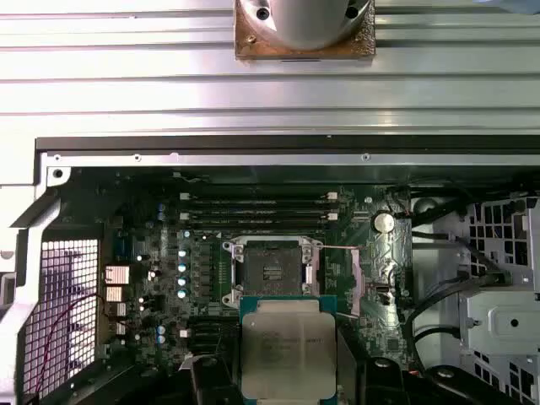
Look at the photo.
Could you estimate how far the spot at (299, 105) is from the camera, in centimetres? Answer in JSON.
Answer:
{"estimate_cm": 37.3}
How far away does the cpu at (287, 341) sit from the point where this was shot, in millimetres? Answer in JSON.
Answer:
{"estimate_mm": 150}
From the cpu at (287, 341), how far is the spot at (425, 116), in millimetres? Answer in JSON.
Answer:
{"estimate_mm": 317}
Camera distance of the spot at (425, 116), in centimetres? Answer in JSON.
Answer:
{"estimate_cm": 36.8}
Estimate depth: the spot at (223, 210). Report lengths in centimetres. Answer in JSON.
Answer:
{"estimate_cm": 34.7}
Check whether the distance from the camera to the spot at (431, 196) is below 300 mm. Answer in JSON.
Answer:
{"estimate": false}
